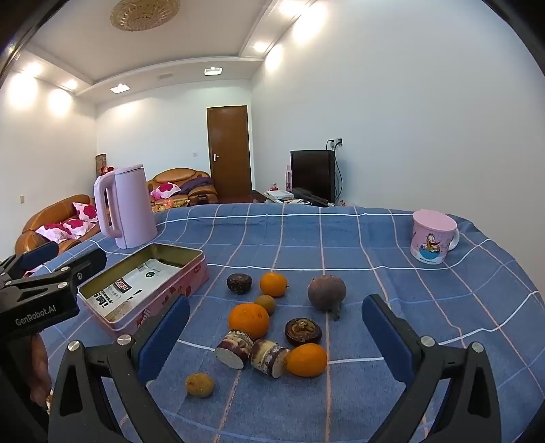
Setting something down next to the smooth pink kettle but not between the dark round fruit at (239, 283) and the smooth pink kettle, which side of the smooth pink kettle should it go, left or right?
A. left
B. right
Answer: A. left
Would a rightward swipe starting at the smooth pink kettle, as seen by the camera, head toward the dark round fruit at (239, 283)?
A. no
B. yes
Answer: B. yes
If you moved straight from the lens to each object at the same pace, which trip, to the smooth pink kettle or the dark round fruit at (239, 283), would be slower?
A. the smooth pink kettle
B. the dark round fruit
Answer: A. the smooth pink kettle
